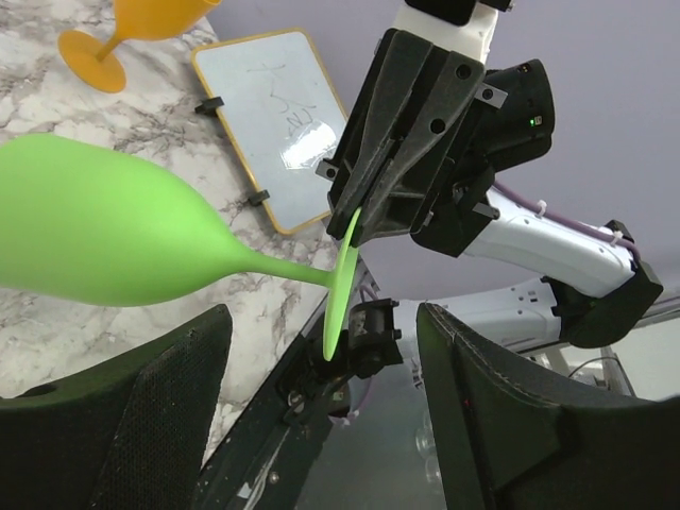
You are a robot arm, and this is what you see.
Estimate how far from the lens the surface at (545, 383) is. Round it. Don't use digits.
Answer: eight centimetres
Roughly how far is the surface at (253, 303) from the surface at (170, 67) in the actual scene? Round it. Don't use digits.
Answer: thirty-six centimetres
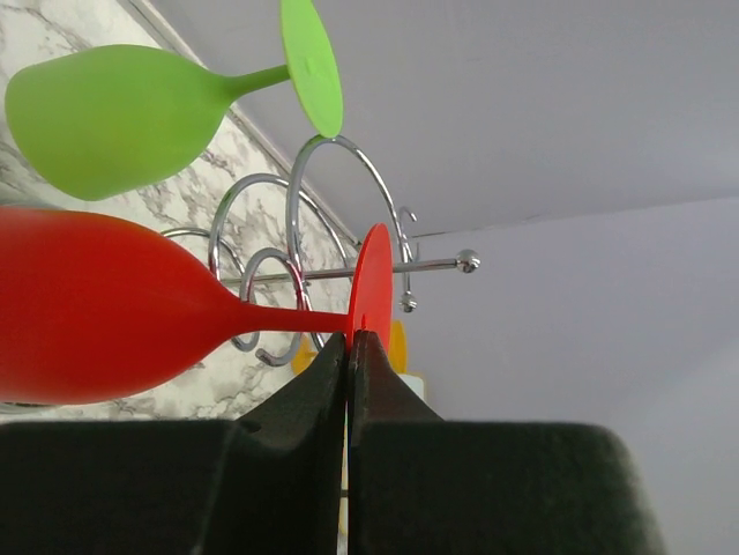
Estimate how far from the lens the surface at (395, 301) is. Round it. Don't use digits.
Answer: one hundred nine centimetres
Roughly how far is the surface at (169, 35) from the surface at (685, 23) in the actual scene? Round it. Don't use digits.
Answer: fifty-nine centimetres
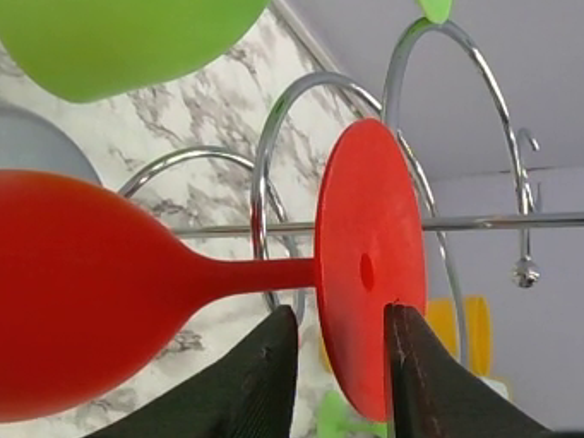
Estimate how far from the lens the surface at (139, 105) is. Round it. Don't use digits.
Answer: forty-seven centimetres
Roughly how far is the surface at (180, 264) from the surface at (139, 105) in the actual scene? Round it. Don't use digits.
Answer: thirty-one centimetres
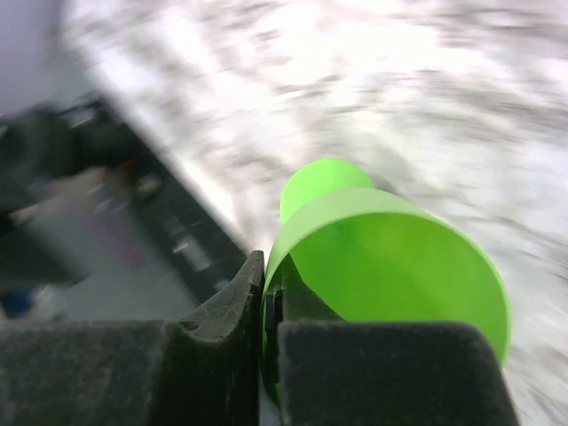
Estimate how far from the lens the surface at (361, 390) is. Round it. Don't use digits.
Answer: three centimetres
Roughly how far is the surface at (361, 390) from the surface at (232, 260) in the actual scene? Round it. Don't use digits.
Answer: thirty-nine centimetres
